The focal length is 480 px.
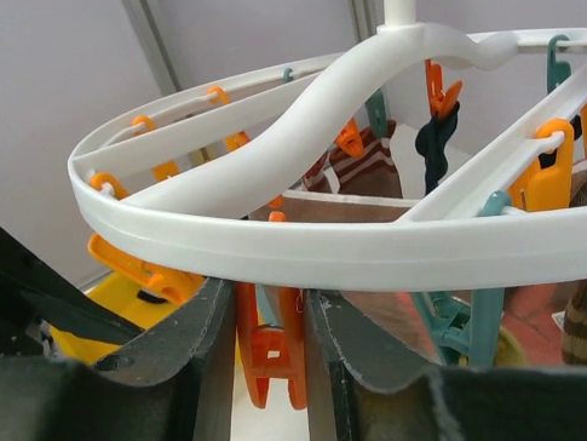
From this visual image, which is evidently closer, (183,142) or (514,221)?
(514,221)

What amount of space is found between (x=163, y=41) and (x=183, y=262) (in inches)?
23.27

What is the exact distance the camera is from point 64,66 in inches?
24.39

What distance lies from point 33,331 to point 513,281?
0.872 feet

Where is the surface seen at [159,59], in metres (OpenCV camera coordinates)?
(-0.189, -0.225, 0.654)

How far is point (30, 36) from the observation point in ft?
1.914

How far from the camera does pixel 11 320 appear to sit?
0.858ft

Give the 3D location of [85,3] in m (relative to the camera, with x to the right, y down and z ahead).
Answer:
(-0.271, -0.283, 0.598)

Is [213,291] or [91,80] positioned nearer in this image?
[213,291]

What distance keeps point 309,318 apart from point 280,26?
70.4 centimetres

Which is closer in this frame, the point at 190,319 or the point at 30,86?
the point at 190,319

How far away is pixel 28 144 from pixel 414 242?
2.212 ft

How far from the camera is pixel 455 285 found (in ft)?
0.353

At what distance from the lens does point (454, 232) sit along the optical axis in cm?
10.5

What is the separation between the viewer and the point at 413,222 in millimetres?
109

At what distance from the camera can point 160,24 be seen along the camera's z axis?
0.628 metres

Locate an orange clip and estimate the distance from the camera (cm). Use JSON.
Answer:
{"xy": [272, 359], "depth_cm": 14.2}

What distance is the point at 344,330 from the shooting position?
3.69 inches
